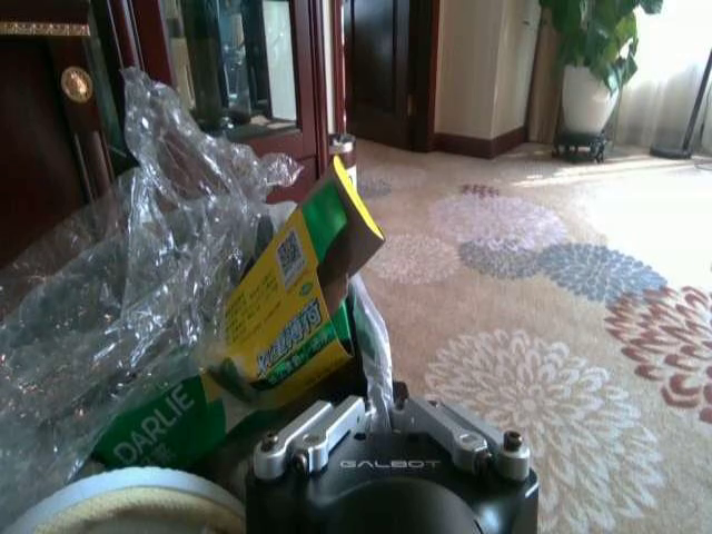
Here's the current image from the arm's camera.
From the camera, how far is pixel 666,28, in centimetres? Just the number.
224.9
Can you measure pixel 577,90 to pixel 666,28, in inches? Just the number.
28.8
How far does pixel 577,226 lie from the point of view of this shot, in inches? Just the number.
57.7
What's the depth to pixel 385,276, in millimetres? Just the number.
1203
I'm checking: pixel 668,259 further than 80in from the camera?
No
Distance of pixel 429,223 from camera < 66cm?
No
